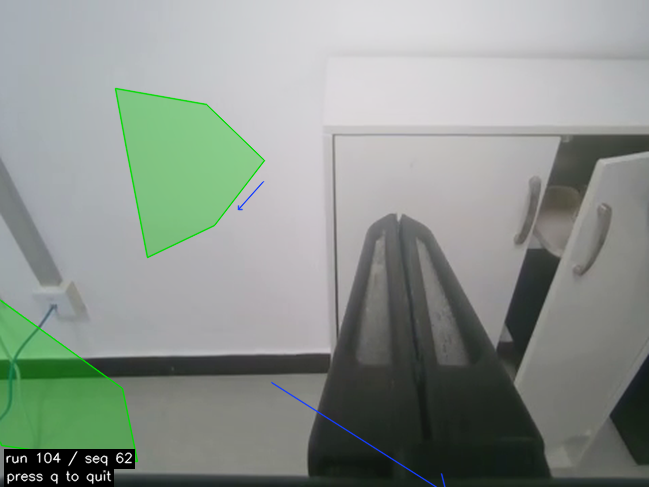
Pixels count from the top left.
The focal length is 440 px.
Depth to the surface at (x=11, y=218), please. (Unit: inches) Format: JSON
{"estimate_in": 30.7}
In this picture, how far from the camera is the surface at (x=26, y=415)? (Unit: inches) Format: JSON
{"estimate_in": 39.4}
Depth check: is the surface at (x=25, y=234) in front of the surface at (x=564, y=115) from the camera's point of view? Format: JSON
{"estimate": false}
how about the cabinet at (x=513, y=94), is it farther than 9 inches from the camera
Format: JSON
{"estimate": true}
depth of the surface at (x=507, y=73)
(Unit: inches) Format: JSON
{"estimate_in": 21.4}
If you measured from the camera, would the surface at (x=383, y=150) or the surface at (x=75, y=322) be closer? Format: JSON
{"estimate": "surface at (x=383, y=150)"}
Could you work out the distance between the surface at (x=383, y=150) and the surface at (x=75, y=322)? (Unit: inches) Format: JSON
{"estimate_in": 32.2}
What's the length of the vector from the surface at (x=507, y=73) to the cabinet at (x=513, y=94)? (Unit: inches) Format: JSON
{"estimate_in": 3.2}
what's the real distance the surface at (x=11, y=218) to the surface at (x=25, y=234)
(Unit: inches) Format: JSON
{"estimate_in": 1.4}
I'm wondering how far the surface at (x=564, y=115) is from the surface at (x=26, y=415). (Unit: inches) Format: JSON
{"estimate_in": 45.8}
